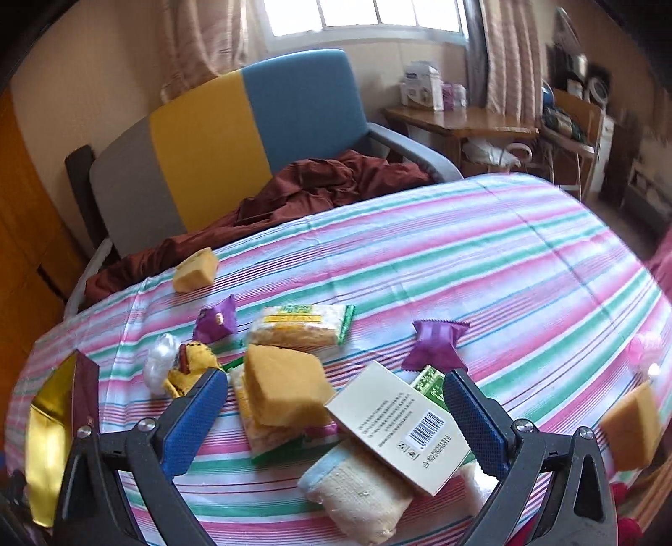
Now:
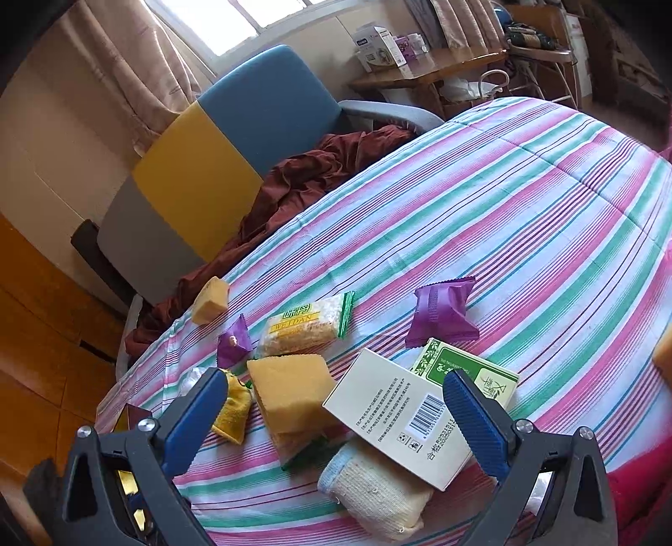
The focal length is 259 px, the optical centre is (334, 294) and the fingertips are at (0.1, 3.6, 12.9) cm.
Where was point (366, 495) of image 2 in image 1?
[356, 496]
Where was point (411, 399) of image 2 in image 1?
[413, 413]
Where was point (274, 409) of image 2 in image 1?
[276, 400]
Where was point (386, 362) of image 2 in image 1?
[394, 377]
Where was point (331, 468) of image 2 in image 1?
[318, 467]
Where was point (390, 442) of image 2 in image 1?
[389, 448]
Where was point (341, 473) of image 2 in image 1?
[330, 474]
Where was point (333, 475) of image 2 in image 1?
[321, 475]
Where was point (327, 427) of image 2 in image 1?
[313, 427]
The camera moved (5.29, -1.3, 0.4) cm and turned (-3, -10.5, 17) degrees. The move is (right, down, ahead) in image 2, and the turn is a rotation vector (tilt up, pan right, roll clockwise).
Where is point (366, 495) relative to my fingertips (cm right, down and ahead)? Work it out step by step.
In image 1: (356, 496)
Lens distortion: too large to triangulate
Depth: about 12.1 cm
Right of the camera: about 1.9 cm
Down from the camera: about 12.2 cm
Offset = (right, down, depth) - fingertips = (1.9, 12.2, 12.1) - (0.1, 3.6, 12.9) = (1.8, 8.6, -0.8) cm
Would closing now pinch that exact spot? no
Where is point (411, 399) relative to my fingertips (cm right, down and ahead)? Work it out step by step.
In image 1: (413, 413)
Lens distortion: too large to triangulate
Depth: about 13.6 cm
Right of the camera: about 4.5 cm
Down from the camera: about 6.1 cm
Offset = (right, down, depth) - fingertips = (4.5, 6.1, 13.6) - (0.1, 3.6, 12.9) = (4.4, 2.5, 0.7) cm
Would closing now pinch that exact spot? no
